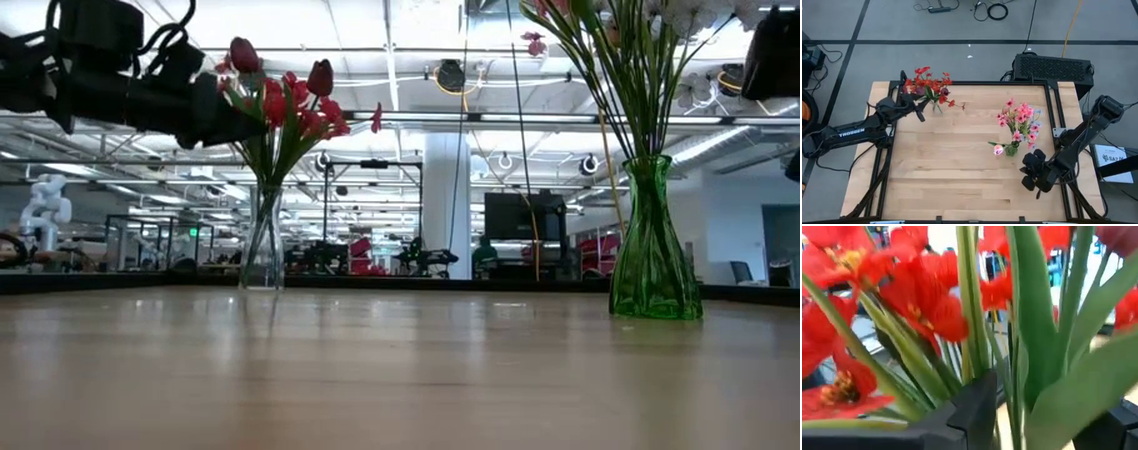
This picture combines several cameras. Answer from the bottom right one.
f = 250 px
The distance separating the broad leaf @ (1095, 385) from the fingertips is 4 cm.
